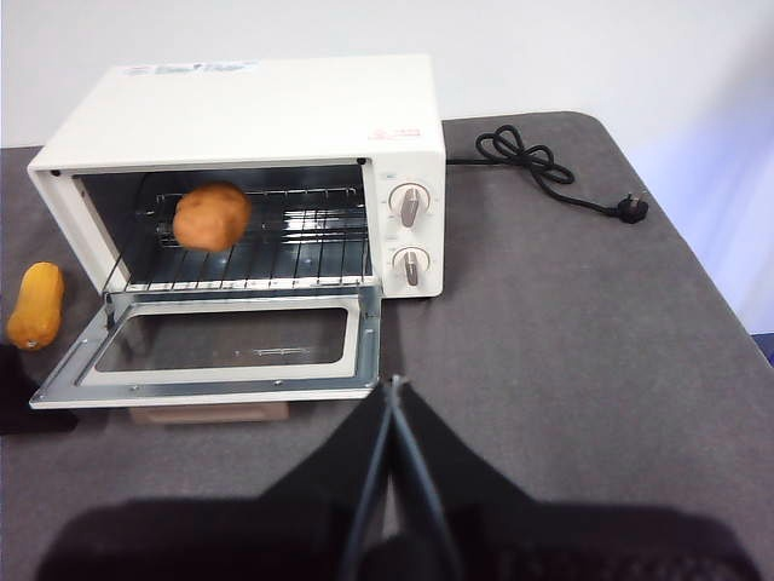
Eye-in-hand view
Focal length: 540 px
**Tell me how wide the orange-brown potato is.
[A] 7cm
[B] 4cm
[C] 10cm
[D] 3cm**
[A]

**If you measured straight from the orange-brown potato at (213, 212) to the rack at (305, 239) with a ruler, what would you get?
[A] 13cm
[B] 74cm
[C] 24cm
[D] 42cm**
[A]

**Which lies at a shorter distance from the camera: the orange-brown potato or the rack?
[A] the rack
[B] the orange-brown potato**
[B]

